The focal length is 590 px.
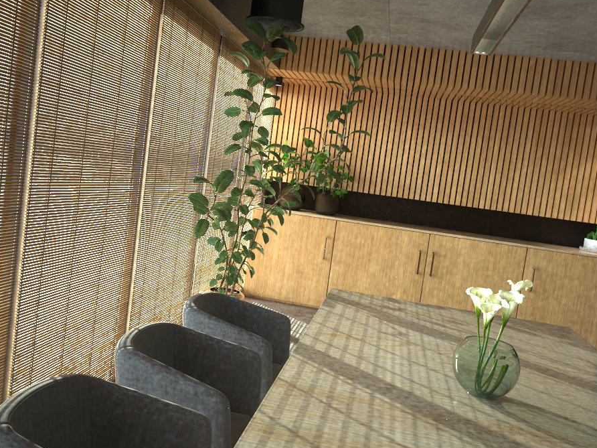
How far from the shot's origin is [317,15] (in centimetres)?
630

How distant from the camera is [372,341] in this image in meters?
3.39

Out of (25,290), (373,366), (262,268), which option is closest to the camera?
(373,366)

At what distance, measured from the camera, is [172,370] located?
265 cm

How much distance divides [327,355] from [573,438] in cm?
114

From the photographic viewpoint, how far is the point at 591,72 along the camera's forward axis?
22.6 ft

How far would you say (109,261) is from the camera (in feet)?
13.6

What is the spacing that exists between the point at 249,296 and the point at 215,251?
174cm

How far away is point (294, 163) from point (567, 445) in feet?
21.2

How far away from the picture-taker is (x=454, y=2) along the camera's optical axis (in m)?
5.31

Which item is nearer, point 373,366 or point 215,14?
point 373,366

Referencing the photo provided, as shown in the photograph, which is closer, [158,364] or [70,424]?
[70,424]

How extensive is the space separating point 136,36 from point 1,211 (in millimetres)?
1714

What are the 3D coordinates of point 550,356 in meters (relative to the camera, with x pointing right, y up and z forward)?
(1.50, -0.79, 3.58)

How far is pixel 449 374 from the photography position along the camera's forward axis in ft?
9.73

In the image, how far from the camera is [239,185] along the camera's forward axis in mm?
7358

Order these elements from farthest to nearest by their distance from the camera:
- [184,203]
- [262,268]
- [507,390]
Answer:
[262,268], [184,203], [507,390]

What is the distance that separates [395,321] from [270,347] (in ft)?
3.08

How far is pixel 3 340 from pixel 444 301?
5.91m

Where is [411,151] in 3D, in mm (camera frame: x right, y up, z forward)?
(1586, 1028, 8384)

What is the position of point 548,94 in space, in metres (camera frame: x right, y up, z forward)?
(2.91, 1.52, 6.98)

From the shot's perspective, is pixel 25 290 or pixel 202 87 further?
pixel 202 87

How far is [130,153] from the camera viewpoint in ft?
13.9
